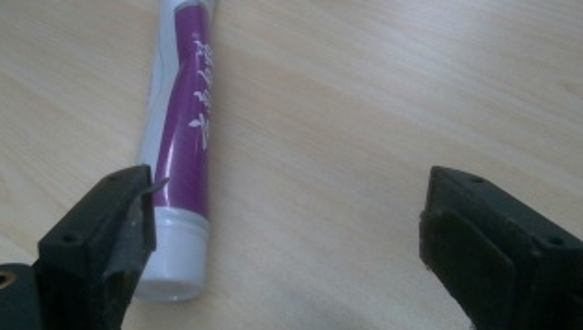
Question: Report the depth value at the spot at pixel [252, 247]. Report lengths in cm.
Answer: I'd say 15.6 cm.

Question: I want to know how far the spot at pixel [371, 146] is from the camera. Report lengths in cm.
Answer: Close to 18.6 cm.

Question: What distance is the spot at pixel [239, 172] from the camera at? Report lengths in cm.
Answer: 17.4 cm.

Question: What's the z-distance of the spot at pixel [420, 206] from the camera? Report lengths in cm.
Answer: That's 17.1 cm.

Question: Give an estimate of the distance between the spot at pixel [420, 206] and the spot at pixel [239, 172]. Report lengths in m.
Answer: 0.076 m

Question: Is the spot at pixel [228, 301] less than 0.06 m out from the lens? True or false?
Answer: False.

